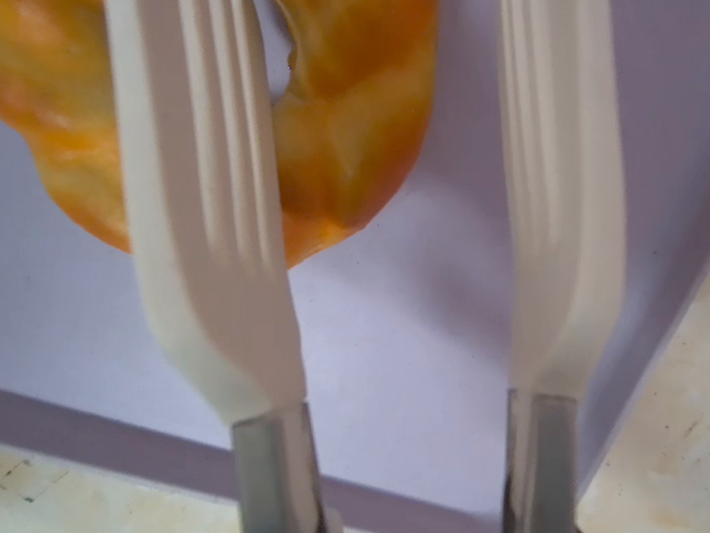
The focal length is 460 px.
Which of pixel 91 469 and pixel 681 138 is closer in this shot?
pixel 681 138

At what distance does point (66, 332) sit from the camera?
0.150 meters

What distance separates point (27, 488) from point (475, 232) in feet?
0.559

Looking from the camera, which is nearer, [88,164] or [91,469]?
[88,164]

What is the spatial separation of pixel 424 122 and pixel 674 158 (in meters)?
0.082

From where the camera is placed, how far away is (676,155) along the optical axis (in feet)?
0.412

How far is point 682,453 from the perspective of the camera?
16.2cm

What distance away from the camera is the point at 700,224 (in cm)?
13.0

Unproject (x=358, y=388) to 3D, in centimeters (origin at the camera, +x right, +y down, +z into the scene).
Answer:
(0.2, 3.7, 15.3)

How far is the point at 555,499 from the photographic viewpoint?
2.48 inches

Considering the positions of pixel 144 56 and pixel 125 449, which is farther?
pixel 125 449

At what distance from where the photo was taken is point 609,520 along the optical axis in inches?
6.77

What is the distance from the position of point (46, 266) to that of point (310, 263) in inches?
2.92

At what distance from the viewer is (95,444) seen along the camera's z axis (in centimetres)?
15.6

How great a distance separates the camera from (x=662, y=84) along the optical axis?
0.394 ft

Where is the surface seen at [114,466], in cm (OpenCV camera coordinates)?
(-7.2, 5.7, 15.1)

